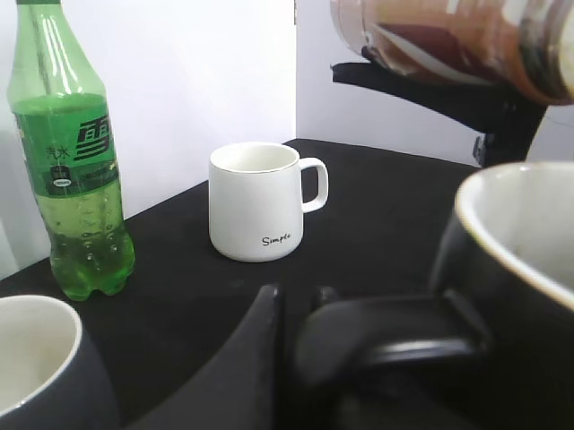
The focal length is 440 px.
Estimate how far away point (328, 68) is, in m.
0.709
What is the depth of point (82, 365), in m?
0.194
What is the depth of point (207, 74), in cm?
55.5
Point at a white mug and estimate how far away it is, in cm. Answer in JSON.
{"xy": [261, 202], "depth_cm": 38.4}
